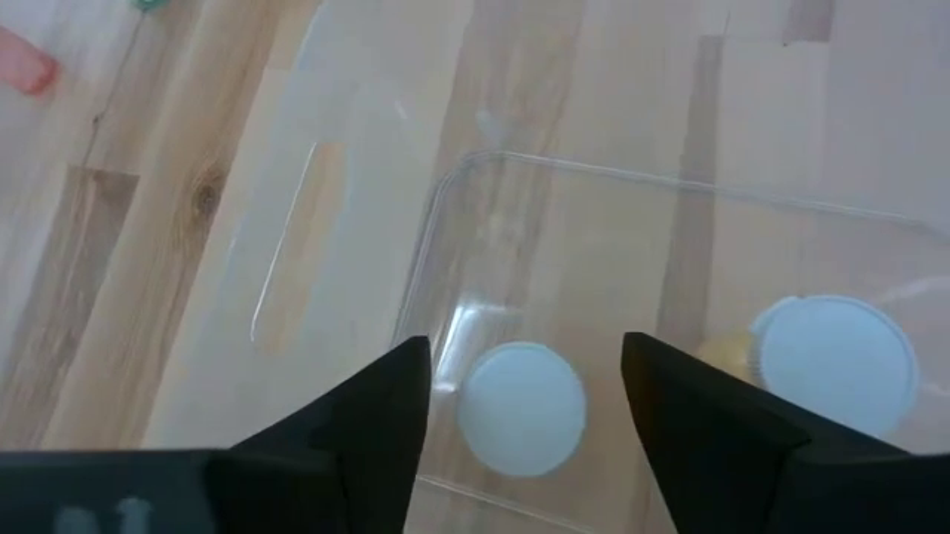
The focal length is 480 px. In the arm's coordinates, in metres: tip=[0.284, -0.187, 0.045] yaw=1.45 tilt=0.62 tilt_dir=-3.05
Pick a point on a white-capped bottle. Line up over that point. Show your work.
White-capped bottle: at (520, 408)
Going straight down, the gripper lands at: (523, 355)
Error right in the picture ≈ 0.000 m
Error up in the picture ≈ -0.011 m
Picture right, in the arm's axes = (cos(yaw), sin(yaw)) = (cos(1.45), sin(1.45)) = (0.121, 0.993)
Picture up, in the arm's axes = (-sin(yaw), cos(yaw)) = (-0.993, 0.121)
Move = error right · picture right + error up · picture up = 0.000 · (0.121, 0.993) + (-0.011) · (-0.993, 0.121) = (0.011, -0.001) m
Goal = tip + move = (0.284, -0.187) + (0.011, -0.001) = (0.295, -0.188) m
Distance to move = √(0.011² + (-0.001)²) = 0.011 m
Lined up before moving (within 0.02 m)? 0.011 < 0.02, so yes
